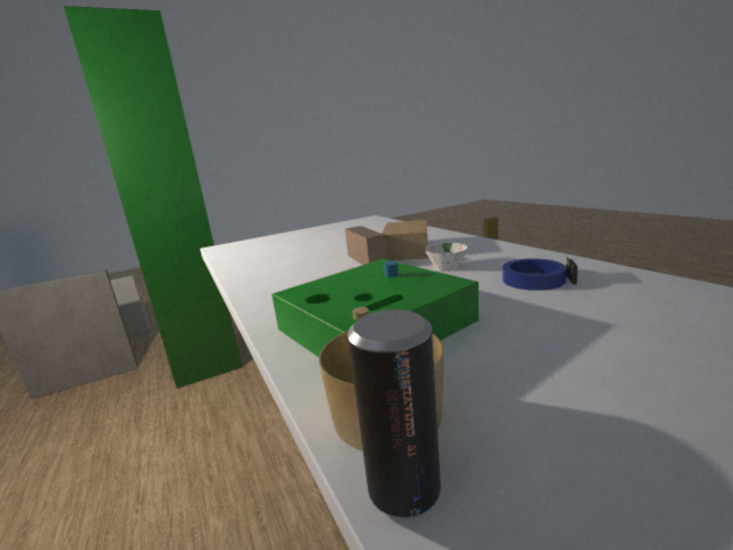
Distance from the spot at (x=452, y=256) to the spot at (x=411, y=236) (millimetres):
137
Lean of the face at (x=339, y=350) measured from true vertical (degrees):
2
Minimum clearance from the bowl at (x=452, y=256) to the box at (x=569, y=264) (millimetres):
170
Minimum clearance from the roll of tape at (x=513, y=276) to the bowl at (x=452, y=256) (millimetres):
81
